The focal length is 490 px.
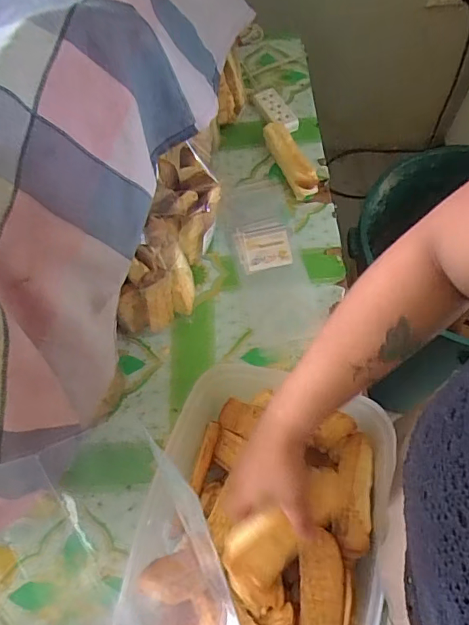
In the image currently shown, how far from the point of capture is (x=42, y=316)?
1.494 ft

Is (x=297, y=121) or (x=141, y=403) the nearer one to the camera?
(x=141, y=403)

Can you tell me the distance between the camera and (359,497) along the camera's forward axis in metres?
0.542

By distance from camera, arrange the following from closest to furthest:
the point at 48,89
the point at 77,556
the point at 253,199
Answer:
the point at 48,89, the point at 77,556, the point at 253,199

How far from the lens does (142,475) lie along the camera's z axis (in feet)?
2.130

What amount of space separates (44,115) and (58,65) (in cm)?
4.7

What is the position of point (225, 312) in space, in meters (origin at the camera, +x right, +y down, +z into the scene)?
(-0.014, -0.001, 0.740)

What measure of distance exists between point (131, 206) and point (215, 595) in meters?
0.417

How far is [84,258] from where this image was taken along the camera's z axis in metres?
0.486

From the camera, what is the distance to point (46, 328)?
0.462 meters

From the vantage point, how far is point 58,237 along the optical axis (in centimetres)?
45.7

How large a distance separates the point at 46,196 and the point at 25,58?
11.7 cm

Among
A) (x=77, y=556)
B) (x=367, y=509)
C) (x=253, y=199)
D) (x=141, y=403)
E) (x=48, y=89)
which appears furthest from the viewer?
(x=253, y=199)

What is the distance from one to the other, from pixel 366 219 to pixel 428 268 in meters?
0.716

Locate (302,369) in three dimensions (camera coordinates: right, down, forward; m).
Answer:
(0.056, 0.048, 0.402)

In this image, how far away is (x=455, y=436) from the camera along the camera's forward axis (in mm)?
210

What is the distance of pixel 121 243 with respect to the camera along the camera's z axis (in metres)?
0.507

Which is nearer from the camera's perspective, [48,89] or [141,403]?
[48,89]

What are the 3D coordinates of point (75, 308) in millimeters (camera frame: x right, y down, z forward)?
(-162, -4, 495)

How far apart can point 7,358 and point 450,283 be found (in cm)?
36.1

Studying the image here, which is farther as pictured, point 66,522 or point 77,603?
point 66,522

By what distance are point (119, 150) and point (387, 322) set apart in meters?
0.322

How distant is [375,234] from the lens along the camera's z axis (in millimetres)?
1033
